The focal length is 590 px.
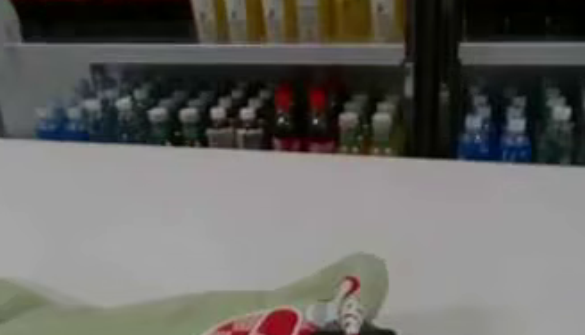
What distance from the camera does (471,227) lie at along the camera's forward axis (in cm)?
36.4

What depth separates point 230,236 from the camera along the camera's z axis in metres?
0.382

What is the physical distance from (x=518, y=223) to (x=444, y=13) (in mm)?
713

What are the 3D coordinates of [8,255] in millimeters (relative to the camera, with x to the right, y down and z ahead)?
(-179, 56, 384)

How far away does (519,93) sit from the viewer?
1.257 metres

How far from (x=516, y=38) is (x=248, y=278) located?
887 millimetres

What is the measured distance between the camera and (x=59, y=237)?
0.399 m

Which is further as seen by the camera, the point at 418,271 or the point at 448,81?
the point at 448,81

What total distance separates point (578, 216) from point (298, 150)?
907mm

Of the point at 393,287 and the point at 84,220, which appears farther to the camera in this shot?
the point at 84,220

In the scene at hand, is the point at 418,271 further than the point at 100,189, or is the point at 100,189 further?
the point at 100,189

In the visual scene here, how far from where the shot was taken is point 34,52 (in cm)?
135.0

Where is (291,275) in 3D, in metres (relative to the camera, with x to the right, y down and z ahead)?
(0.000, 0.062, 0.336)

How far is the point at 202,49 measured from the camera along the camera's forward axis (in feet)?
3.993

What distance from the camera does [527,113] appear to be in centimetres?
119.5

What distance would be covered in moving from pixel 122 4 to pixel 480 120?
0.767 meters

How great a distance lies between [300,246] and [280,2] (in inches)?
35.03

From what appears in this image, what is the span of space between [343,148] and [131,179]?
795 millimetres

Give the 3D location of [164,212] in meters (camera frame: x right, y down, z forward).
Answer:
(-0.087, 0.032, 0.418)

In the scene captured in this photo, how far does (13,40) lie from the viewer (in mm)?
1394

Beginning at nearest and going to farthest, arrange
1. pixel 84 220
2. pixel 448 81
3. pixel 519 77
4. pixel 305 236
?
pixel 305 236 < pixel 84 220 < pixel 448 81 < pixel 519 77

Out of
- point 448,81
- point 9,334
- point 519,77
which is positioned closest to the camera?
point 9,334

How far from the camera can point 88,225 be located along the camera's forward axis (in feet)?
1.349
